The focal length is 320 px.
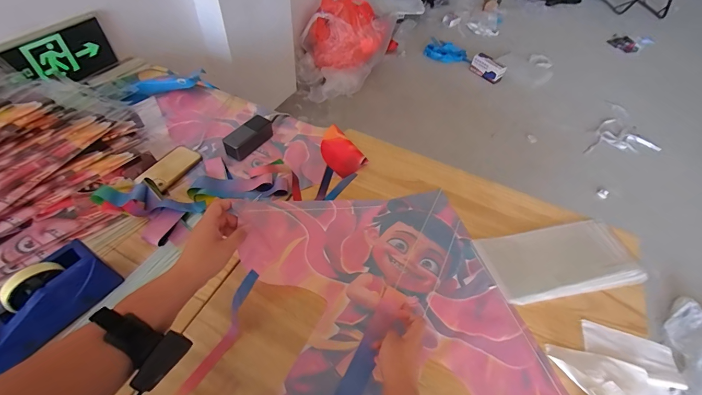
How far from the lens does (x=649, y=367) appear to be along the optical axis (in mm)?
578

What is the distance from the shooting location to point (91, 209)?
67.0 cm

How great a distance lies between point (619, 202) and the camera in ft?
4.975

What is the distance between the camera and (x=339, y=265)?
66.4 centimetres

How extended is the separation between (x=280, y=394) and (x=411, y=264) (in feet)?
1.103

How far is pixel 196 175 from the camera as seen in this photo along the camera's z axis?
77.7cm

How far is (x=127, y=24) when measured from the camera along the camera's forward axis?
116.0 centimetres

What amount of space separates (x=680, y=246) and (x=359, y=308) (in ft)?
5.249

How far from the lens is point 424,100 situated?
187.3cm

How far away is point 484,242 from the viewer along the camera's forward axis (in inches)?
28.54

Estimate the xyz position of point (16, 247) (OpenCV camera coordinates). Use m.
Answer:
(-0.613, 0.092, 0.594)

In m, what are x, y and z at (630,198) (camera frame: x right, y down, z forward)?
(1.318, 0.004, 1.526)

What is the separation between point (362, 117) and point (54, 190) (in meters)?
1.336

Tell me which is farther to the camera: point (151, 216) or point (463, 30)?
point (463, 30)

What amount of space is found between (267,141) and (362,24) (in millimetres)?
1262

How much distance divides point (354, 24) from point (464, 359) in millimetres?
1732

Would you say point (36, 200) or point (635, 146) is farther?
point (635, 146)

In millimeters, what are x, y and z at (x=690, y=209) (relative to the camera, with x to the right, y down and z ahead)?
(1548, 56, 1476)

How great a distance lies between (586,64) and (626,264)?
6.783 feet

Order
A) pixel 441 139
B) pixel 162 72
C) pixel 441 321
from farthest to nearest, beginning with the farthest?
pixel 441 139
pixel 162 72
pixel 441 321

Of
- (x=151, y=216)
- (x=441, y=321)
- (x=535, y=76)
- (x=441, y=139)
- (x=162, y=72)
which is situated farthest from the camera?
(x=535, y=76)

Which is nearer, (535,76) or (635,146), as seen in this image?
(635,146)

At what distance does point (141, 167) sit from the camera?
77.5cm
